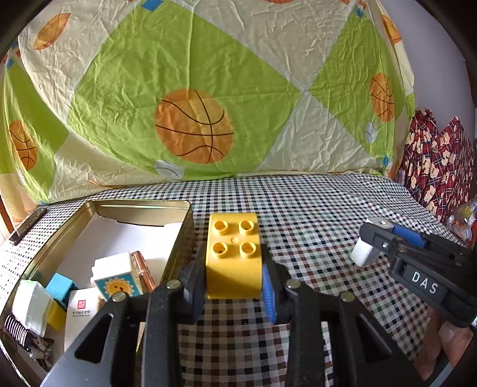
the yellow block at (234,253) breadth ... 3 cm
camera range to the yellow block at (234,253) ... 10 cm
